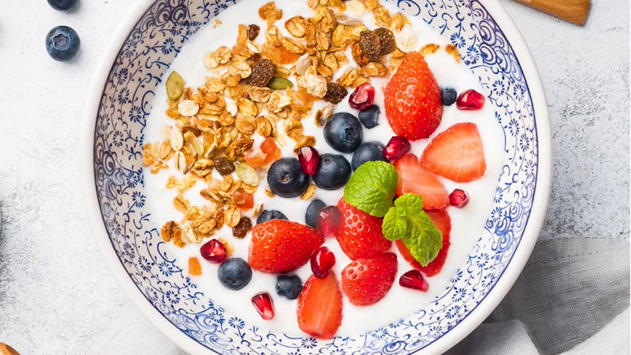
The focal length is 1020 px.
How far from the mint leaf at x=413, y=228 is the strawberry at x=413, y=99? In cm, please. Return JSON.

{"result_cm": 5.0}

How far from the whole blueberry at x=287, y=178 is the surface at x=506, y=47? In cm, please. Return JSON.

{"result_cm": 9.9}

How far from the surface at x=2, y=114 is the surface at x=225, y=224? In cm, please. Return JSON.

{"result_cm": 12.3}

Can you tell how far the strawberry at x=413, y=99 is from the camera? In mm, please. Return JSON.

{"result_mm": 393}

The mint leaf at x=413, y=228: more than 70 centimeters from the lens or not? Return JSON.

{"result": false}

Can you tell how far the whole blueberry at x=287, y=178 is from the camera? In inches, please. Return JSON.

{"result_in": 15.6}

